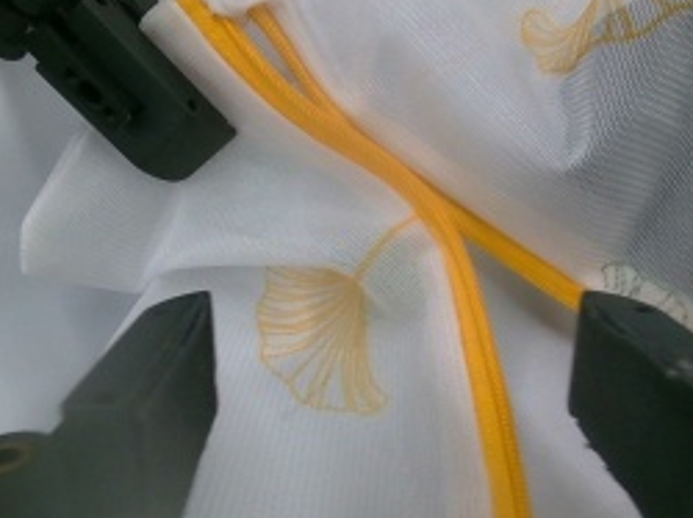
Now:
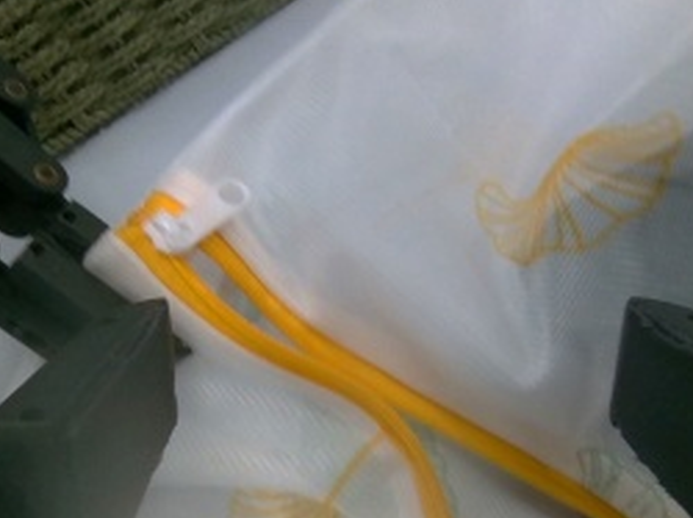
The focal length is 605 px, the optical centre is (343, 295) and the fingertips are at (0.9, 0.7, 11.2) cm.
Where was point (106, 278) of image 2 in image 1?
[161, 44]
